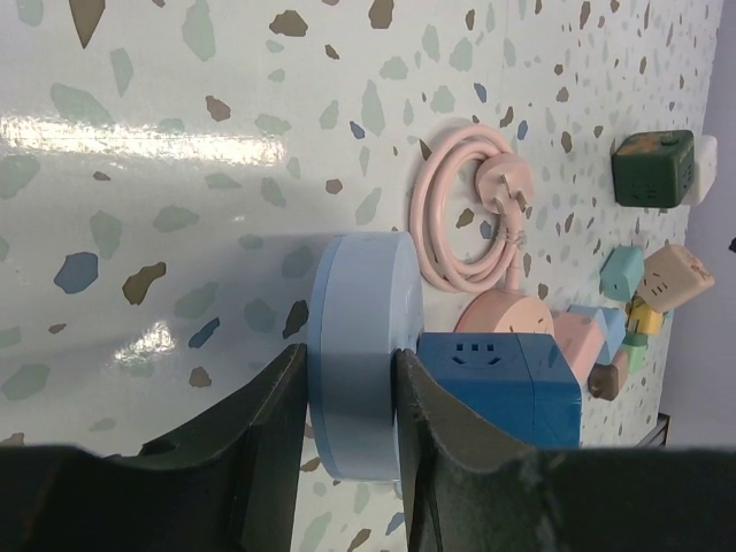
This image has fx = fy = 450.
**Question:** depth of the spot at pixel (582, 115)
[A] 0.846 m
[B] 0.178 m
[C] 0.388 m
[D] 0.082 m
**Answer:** C

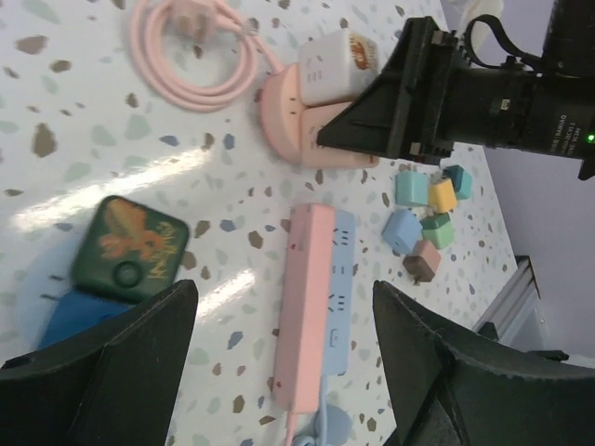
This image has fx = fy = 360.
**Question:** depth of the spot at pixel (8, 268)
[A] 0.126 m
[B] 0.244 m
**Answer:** B

